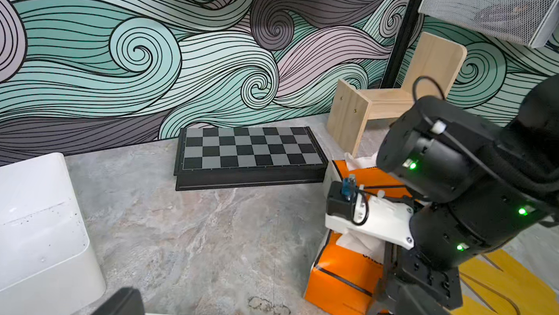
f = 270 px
### The paper at (362, 244) left of the gripper? Answer in JSON.
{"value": false}

### Along the approach axis, how far is the paper at (362, 244) ahead of the jaws (inches)? Round it. Answer in JSON.
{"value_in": 7}

